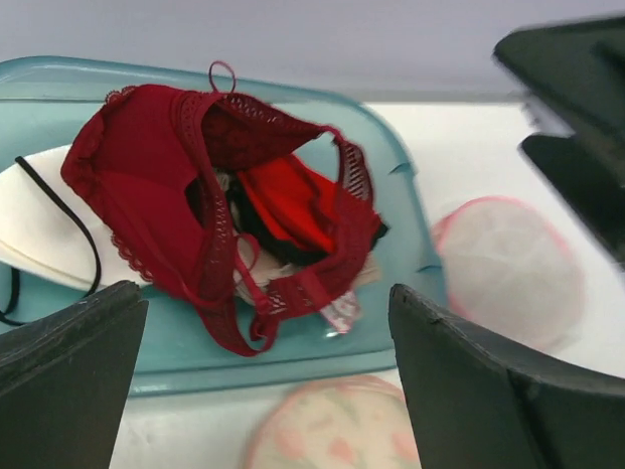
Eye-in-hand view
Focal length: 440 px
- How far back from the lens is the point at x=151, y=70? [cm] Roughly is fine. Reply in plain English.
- The point at x=151, y=70 sits 34 centimeters from the camera.
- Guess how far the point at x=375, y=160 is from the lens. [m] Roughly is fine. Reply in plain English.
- The distance from the camera to the point at x=375, y=160 is 0.41 meters.
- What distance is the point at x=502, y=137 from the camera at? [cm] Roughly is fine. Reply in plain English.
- In camera coordinates, the point at x=502, y=137 has a depth of 62 centimeters.
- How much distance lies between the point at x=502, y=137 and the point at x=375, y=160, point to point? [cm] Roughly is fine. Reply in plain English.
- The point at x=502, y=137 and the point at x=375, y=160 sit about 29 centimeters from each other.
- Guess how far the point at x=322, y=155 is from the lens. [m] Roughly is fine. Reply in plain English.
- The camera is separated from the point at x=322, y=155 by 0.44 meters.
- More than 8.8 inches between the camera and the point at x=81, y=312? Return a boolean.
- False
